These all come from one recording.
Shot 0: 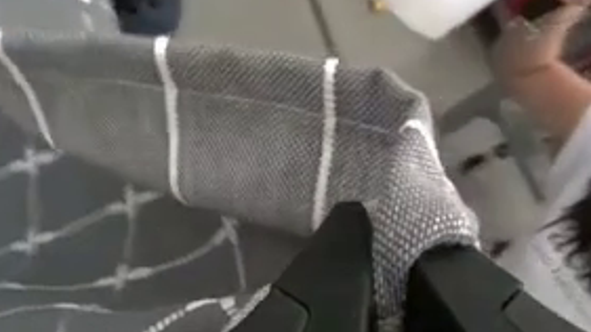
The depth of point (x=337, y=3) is 278.9 centimetres.
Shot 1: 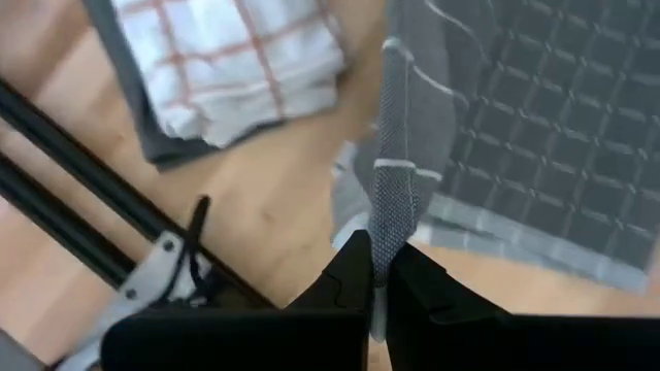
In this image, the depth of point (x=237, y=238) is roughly 31.7 centimetres.
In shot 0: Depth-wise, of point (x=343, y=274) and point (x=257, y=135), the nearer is point (x=343, y=274).
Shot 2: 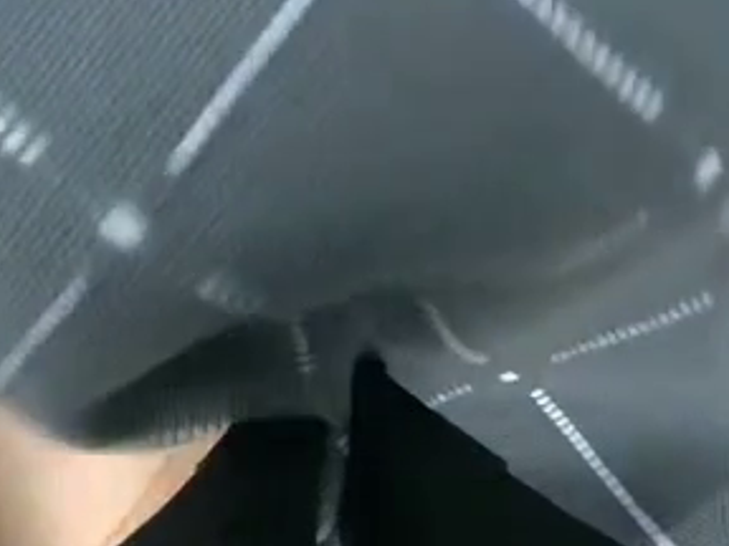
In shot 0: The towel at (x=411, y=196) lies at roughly 9.3 centimetres from the camera.
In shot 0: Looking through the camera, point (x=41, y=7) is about 24.2 centimetres away.
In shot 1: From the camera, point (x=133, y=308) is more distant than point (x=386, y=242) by 21.0 centimetres.
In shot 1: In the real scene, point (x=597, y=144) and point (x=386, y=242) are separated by 29.0 centimetres, point to point.
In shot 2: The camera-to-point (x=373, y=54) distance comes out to 8.6 centimetres.
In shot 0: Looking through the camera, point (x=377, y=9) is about 301.7 centimetres away.
